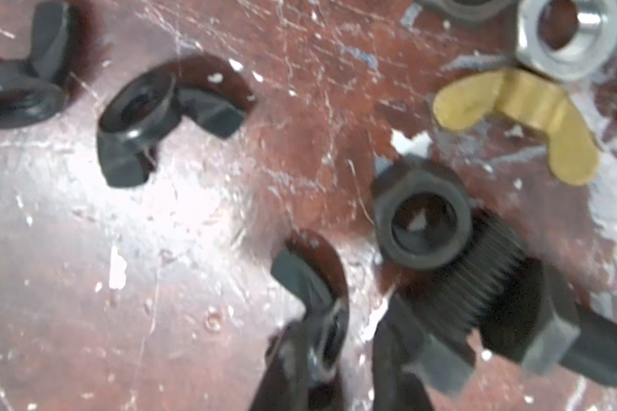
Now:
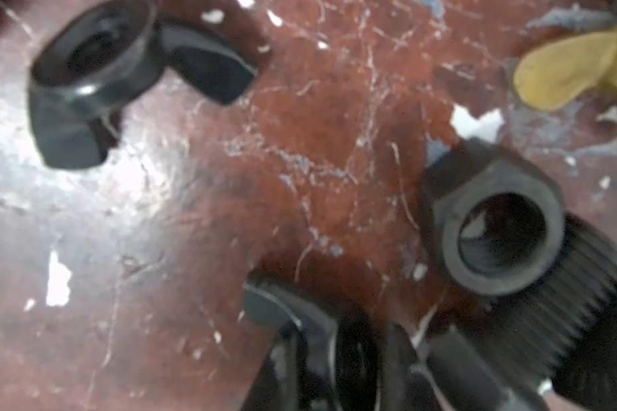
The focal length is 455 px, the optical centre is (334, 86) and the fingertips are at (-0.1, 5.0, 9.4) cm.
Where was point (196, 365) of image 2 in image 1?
[216, 333]
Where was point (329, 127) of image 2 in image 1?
[301, 151]
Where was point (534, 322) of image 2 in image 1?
[456, 290]
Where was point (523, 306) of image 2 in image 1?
[448, 278]
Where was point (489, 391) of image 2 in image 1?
[418, 338]
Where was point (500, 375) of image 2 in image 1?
[429, 329]
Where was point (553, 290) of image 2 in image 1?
[469, 265]
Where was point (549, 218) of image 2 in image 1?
[458, 210]
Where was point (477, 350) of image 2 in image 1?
[412, 310]
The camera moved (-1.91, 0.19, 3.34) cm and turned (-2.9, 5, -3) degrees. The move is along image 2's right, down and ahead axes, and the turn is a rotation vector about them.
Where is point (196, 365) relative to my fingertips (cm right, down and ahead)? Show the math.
Match in image 1: (216, 333)
Lens distortion: small
Corrected for the turn = (216, 333) rotated by (2.9, -5, 3) degrees = (164, 303)
Shift in y = 303 - 365 = -62 px
Pixels from centre = 303 - 86 = 217 px
Depth = (focal length × move down - pixels from centre × move ahead) / shift = (455 × 0.19 - 217 × 3.34) / (-62) = (86.45 - 724.78) / (-62) = -638.33 / (-62) = 10.3 cm
Right of the camera ≈ -3.1 cm
Down from the camera ≈ 5.9 cm
From the fingertips = (right, down, depth) - fingertips = (-3.1, 5.9, 10.3) - (-0.1, 5.0, 9.4) = (-3.0, 0.9, 0.9) cm
Would closing now pinch that exact spot? maybe
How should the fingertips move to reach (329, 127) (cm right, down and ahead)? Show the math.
Match in image 1: (301, 151)
Lens distortion: small
Corrected for the turn = (301, 151) rotated by (2.9, -5, 3) degrees = (258, 125)
Shift in x = 258 - 329 = -71 px
Pixels from centre = 258 - 334 = -76 px
Depth = (focal length × move right - pixels from centre × move ahead) / shift = (455 × (-1.91) - (-76) × 3.34) / (-71) = (-869.05 - (-253.84)) / (-71) = -615.21 / (-71) = 8.7 cm
Right of the camera = (x - centre x) × depth / focal length = (329 - 334) × 8.7 / 455 = -0.1 cm
Down from the camera = (y - centre y) × depth / focal length = (127 - 86) × 8.7 / 455 = 0.8 cm
From the fingertips = (right, down, depth) - fingertips = (-0.1, 0.8, 8.7) - (-0.1, 5.0, 9.4) = (0.0, -4.2, -0.7) cm
Would closing now pinch that exact spot? no
